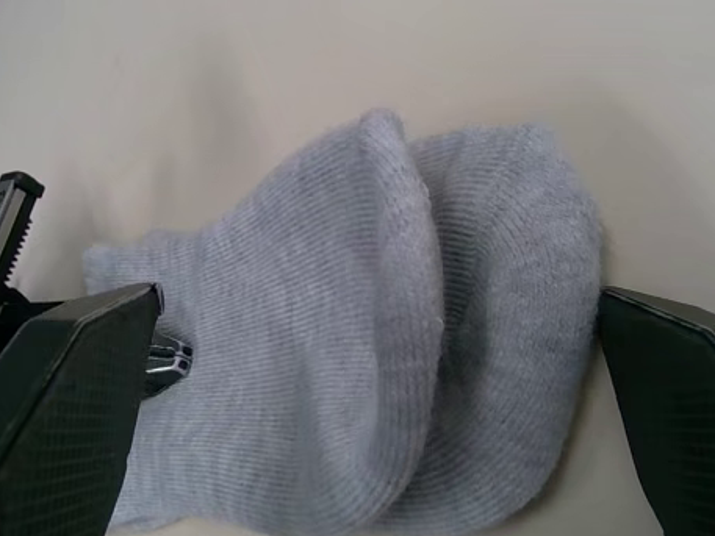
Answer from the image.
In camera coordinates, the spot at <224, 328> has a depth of 6.4 inches.
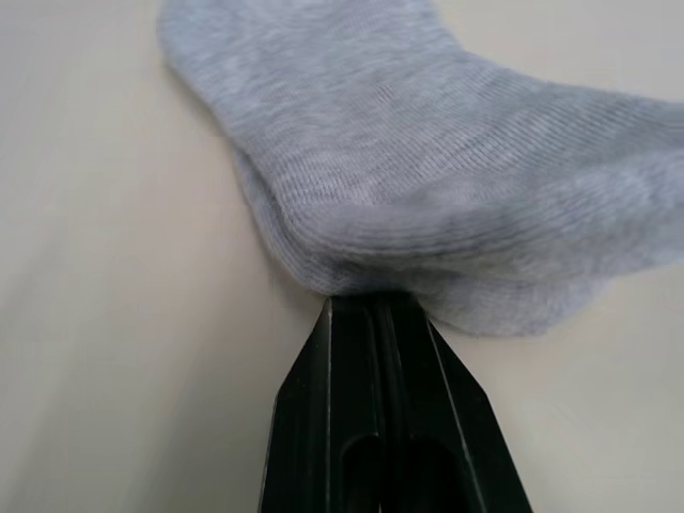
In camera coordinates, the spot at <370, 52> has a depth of 4.5 inches.
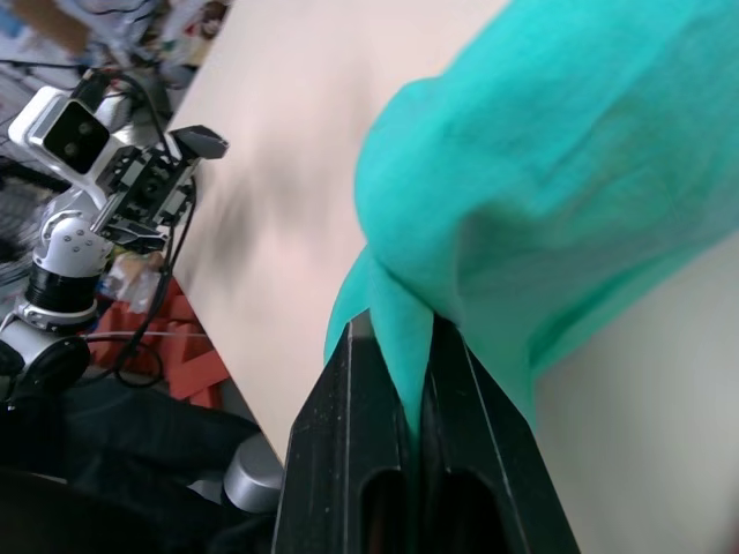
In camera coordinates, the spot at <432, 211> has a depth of 2.6 inches.
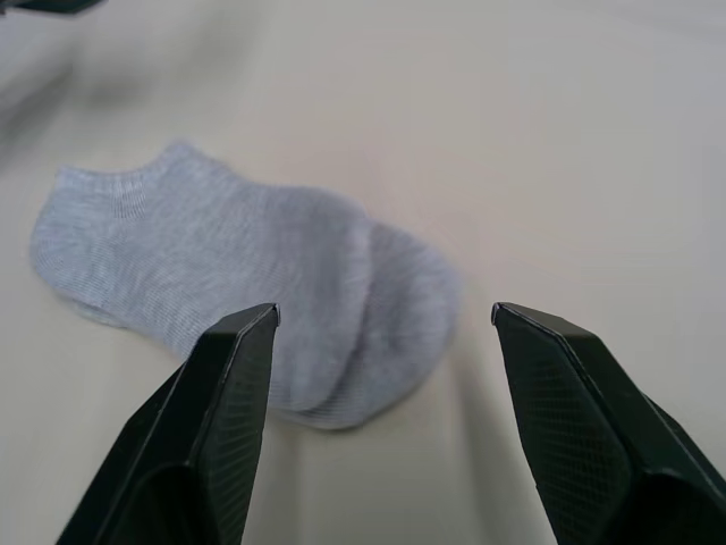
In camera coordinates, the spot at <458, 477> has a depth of 4.9 inches.
